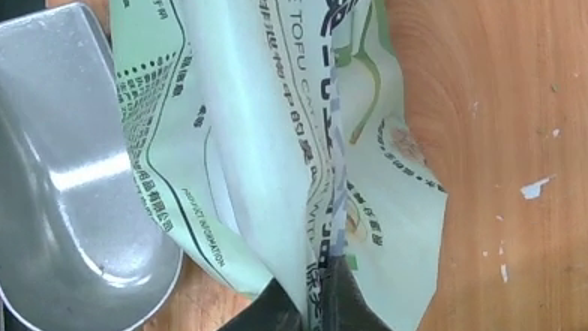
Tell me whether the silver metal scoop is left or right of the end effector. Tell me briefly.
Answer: From what I can see, left.
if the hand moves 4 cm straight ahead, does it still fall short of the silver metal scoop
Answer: Yes
